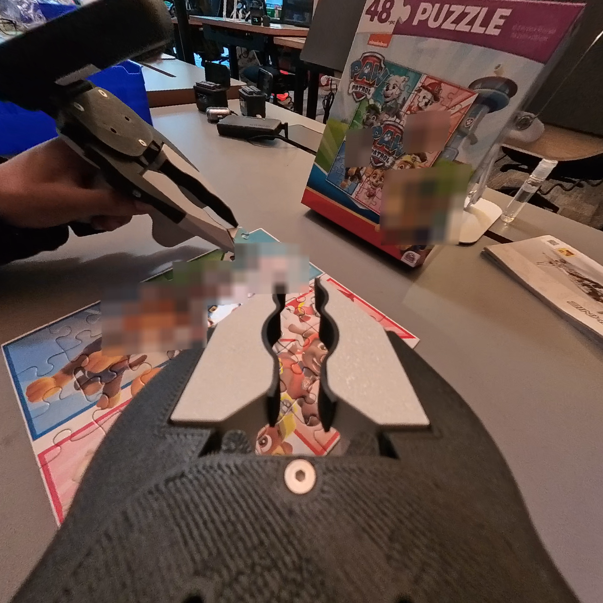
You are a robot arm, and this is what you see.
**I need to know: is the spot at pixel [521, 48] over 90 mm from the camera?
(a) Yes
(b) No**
a

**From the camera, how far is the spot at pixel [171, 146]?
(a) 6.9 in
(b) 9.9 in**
b

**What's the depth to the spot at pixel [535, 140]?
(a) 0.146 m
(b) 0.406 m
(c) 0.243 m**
c

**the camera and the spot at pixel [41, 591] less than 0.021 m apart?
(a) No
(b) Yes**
a

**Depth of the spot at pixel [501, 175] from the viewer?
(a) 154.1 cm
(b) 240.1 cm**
b

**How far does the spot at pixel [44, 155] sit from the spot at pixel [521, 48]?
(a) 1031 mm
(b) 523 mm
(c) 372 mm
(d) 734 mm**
c

